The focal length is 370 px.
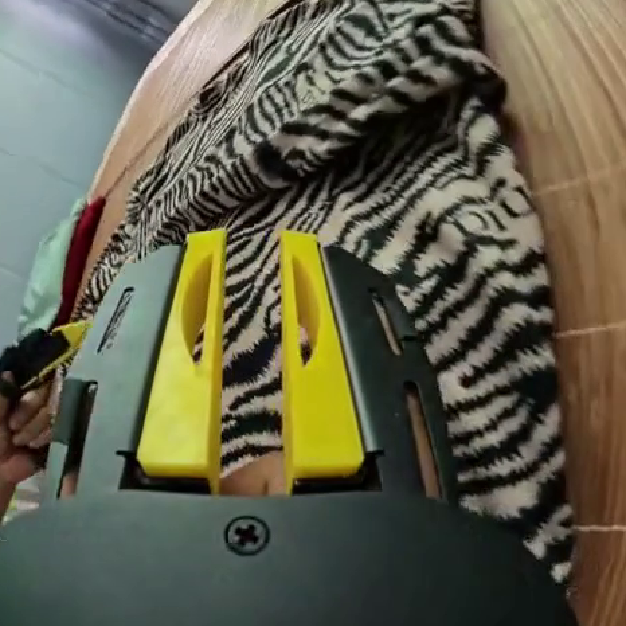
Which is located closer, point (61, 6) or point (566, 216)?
point (566, 216)

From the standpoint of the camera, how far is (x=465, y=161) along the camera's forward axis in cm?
16.1

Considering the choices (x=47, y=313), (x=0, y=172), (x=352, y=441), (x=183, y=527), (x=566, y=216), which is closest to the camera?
(x=183, y=527)

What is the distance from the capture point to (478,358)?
138mm

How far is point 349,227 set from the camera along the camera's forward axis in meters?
0.209

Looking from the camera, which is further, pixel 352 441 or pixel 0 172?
pixel 0 172

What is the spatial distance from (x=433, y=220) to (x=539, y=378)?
84 millimetres

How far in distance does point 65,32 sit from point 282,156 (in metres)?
2.388

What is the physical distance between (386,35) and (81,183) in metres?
1.913

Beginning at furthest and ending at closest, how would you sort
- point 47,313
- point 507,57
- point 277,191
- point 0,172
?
point 0,172 → point 47,313 → point 277,191 → point 507,57

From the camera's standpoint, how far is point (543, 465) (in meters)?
0.110

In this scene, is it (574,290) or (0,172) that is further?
(0,172)

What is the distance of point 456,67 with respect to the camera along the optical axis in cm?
15.9

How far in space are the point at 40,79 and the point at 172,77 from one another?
1.425 m

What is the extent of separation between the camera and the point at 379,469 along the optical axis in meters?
0.066

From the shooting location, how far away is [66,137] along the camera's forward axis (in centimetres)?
153.2

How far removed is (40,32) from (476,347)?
8.358 feet

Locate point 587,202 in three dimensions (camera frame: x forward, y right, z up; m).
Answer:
(0.127, 0.113, 0.039)

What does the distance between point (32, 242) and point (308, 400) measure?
1.900 m

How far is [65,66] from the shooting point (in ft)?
4.904

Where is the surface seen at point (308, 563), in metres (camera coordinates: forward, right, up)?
(0.048, 0.000, -0.036)

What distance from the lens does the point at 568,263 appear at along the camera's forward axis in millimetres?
130

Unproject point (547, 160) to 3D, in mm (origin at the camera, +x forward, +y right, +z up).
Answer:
(143, 107, 63)
